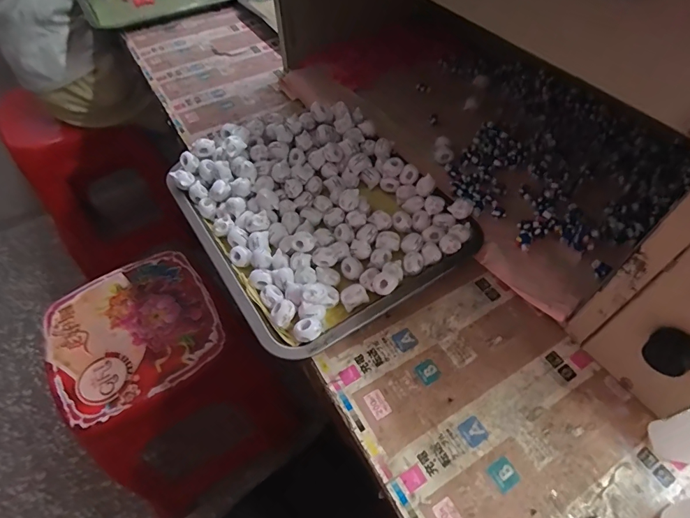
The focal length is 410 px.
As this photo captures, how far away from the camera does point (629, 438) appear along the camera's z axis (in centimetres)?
33.5

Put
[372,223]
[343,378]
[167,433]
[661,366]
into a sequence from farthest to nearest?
[167,433], [372,223], [343,378], [661,366]

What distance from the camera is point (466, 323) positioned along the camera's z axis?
397mm

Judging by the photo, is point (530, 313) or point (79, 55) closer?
point (530, 313)

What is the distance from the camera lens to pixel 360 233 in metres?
0.444

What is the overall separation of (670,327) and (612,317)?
0.045 metres

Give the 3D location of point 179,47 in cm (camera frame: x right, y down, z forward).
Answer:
(-34.8, -44.4, 85.0)

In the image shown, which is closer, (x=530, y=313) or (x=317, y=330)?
(x=317, y=330)

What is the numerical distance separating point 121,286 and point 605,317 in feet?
2.659

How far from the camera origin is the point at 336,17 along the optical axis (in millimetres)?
675

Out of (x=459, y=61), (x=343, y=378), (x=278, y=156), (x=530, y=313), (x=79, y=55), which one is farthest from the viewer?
(x=79, y=55)

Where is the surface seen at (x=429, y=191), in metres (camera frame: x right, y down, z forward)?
(0.096, -0.077, 0.465)

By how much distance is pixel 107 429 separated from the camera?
63.5 centimetres

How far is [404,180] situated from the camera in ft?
1.592

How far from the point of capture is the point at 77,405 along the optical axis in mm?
646

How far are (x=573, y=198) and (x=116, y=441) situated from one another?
0.770 metres

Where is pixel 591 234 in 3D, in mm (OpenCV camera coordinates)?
(255, -26, 421)

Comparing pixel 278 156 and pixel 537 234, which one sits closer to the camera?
pixel 537 234

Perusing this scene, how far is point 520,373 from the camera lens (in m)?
0.366

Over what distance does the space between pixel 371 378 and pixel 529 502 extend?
0.492ft

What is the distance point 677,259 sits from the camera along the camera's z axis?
0.271m

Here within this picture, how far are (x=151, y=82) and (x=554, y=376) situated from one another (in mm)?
801

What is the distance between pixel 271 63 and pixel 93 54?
2.915 feet
